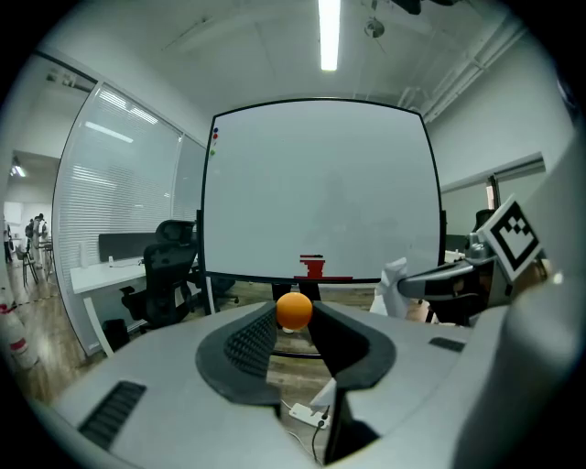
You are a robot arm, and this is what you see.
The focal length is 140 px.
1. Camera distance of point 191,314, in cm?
about 143 centimetres
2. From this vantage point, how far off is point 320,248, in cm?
about 56 centimetres
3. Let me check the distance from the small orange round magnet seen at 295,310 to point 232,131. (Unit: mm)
about 835 millimetres
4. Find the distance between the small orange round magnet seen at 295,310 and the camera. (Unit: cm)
about 11 centimetres
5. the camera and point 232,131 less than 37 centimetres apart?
no
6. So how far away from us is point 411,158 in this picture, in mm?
about 493 millimetres
